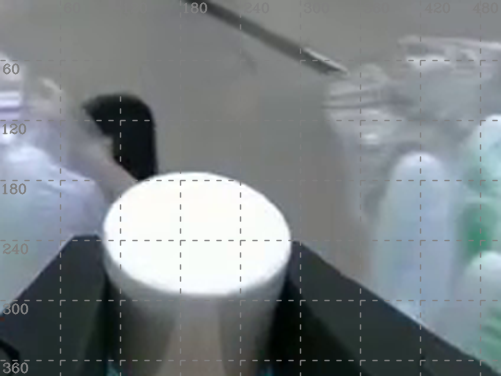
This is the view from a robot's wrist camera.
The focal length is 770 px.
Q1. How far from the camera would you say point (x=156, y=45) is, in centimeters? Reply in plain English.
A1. 241.6 cm from the camera.

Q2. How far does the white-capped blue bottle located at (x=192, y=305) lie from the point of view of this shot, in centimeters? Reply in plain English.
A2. Approximately 8.6 cm.

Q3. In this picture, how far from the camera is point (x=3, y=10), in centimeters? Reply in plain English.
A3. 260.4 cm.

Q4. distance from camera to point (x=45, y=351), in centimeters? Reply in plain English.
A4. 7.0 cm.

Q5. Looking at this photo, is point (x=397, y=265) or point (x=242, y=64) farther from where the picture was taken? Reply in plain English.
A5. Point (x=242, y=64) is more distant.

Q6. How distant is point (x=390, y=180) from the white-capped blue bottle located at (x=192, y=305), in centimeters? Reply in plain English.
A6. ~5.8 cm

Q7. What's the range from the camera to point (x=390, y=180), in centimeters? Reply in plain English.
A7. The depth is 13.4 cm.

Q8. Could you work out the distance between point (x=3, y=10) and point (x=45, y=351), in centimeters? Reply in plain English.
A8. 275.3 cm

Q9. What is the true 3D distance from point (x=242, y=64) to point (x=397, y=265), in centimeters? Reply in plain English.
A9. I'd say 222.4 cm.

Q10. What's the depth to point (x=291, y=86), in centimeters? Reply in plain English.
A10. It's about 224.4 cm away.

